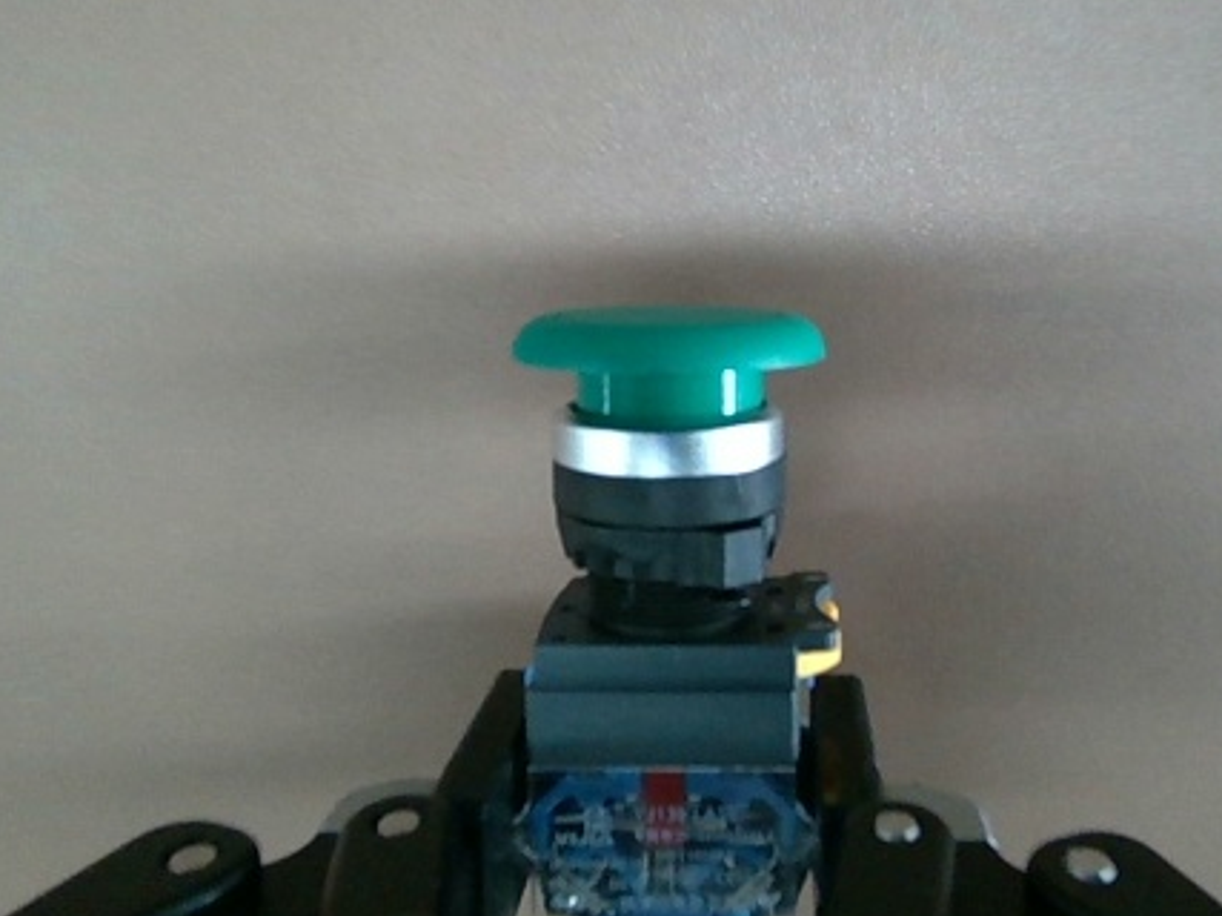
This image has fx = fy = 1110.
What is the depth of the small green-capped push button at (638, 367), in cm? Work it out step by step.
Actual size ≈ 3.2 cm
Opposite edges: (545, 367), (797, 367)
Size in pixels = 797 - 545 = 252 px
Depth = focal length * actual size / size in pixels = 1110 * 3.2 / 252 = 14.1 cm
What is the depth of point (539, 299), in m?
0.205
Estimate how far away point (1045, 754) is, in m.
0.210
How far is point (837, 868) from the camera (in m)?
0.110
